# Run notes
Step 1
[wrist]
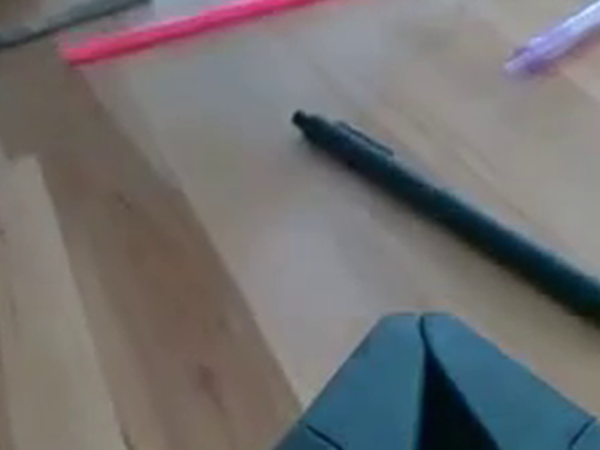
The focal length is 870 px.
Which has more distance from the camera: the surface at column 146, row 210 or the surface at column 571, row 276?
the surface at column 146, row 210
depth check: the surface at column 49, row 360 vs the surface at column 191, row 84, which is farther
the surface at column 191, row 84
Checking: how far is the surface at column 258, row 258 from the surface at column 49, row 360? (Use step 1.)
0.067 m
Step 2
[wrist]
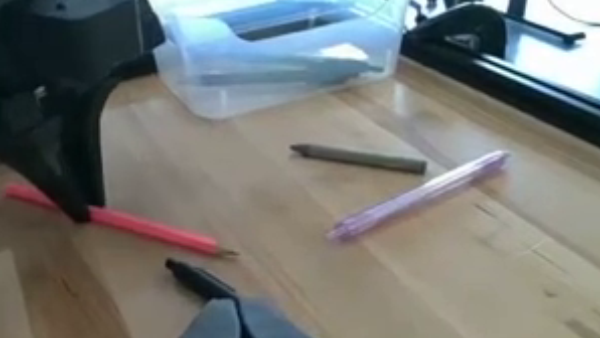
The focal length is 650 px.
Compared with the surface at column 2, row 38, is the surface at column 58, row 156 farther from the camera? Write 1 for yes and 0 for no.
1
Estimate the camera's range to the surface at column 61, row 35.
0.286 m
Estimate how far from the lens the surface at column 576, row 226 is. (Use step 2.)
0.382 m
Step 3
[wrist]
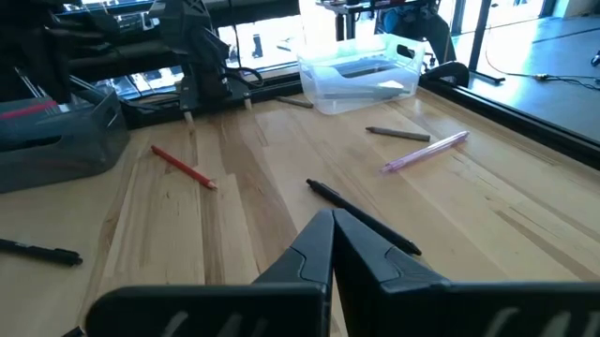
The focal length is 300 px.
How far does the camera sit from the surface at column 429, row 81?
0.549 m
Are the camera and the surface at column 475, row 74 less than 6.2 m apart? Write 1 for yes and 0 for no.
1
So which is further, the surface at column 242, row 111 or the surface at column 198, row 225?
the surface at column 242, row 111
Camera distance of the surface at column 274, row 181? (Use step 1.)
0.294 m
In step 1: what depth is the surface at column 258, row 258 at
0.267 m
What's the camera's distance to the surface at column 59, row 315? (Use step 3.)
0.237 m
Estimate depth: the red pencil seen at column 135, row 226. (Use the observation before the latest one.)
0.372 m
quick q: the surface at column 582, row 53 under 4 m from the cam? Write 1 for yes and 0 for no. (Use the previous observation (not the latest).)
1
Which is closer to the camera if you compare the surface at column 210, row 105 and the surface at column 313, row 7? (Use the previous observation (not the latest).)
the surface at column 210, row 105
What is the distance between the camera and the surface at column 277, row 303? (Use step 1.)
0.250 m
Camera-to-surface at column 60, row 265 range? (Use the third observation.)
0.282 m
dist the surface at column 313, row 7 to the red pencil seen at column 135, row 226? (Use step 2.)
0.356 m
